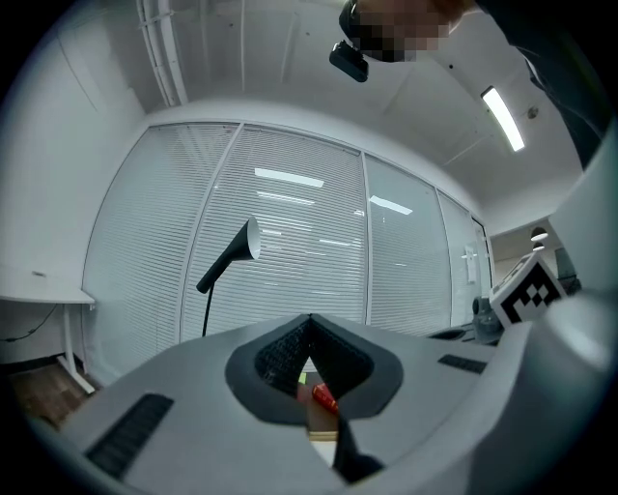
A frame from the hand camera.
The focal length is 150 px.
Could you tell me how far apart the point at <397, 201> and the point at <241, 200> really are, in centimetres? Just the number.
120

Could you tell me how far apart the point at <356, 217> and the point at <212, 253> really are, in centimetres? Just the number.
93

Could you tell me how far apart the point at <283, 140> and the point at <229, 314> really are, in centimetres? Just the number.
125

